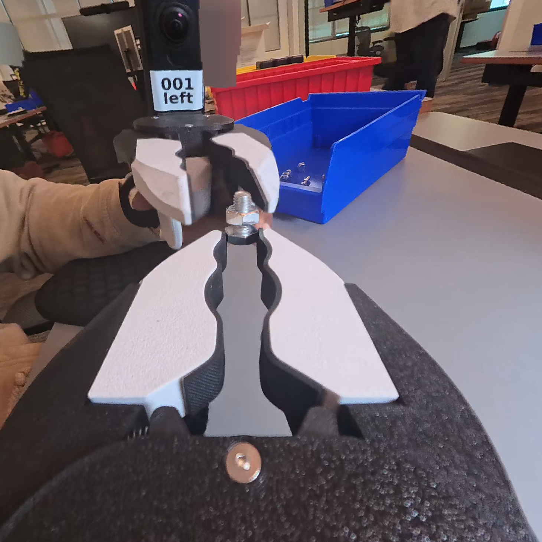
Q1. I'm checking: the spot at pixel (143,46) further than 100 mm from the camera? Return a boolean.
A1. True

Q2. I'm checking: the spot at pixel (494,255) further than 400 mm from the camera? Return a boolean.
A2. False

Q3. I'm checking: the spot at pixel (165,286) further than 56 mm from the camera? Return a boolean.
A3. True

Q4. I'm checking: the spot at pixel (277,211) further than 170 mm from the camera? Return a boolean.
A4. True

